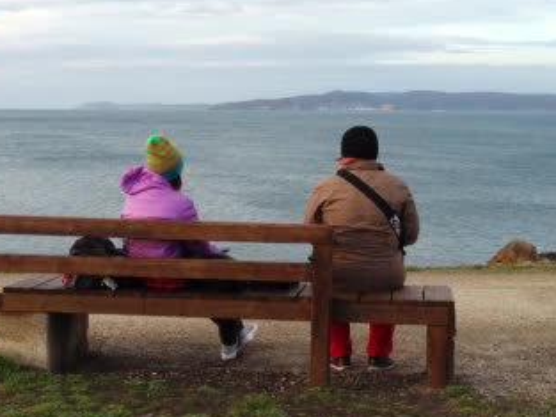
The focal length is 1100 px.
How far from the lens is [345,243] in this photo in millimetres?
7306

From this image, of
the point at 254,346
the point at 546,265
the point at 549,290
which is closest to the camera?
the point at 254,346

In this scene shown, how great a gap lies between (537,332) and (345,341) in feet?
7.77

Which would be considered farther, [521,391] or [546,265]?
[546,265]

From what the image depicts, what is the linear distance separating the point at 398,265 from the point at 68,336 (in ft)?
7.64

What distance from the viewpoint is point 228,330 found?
7838 mm

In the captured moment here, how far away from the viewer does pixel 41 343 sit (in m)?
7.30

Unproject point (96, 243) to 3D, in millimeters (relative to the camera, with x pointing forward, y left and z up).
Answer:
(7153, 1186, -233)

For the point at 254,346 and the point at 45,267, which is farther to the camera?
the point at 254,346

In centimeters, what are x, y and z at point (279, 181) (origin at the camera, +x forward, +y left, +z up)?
(5642, -9, 137)

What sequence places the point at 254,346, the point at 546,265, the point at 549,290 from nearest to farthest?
1. the point at 254,346
2. the point at 549,290
3. the point at 546,265

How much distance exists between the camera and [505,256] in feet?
64.1

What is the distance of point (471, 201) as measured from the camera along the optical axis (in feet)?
166

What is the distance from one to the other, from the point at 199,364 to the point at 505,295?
485cm

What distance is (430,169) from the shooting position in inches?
2816

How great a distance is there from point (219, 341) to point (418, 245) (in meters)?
26.8

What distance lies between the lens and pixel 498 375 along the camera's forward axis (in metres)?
7.65

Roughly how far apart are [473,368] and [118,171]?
5767cm

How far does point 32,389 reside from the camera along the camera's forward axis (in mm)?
6921

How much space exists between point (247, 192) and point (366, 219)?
42.0 m

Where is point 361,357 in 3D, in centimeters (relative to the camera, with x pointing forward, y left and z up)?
(813, -61, -110)

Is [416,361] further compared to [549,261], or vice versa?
[549,261]

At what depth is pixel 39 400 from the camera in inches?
264
